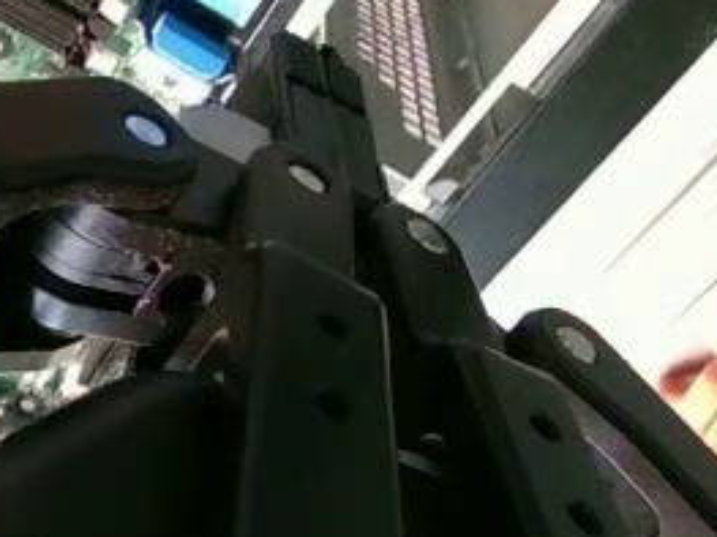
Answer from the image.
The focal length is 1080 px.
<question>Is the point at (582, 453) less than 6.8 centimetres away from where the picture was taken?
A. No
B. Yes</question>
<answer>A</answer>
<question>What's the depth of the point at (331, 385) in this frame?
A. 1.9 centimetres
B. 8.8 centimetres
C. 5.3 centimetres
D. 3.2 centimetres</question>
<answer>B</answer>
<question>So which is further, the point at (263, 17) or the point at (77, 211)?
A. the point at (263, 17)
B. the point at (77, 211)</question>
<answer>A</answer>
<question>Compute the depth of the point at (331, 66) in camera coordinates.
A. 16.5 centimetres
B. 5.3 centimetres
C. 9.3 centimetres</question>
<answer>A</answer>
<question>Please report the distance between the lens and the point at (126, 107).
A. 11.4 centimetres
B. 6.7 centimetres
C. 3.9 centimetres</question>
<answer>A</answer>
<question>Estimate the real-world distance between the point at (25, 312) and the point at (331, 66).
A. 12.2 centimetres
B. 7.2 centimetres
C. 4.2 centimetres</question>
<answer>B</answer>
